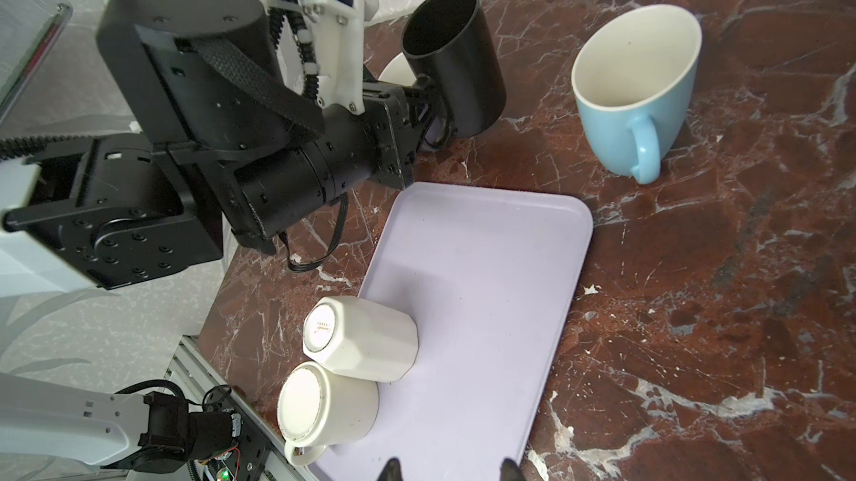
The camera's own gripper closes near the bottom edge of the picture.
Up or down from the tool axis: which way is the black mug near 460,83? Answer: up
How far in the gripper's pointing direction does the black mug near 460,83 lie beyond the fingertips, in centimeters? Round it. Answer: 29
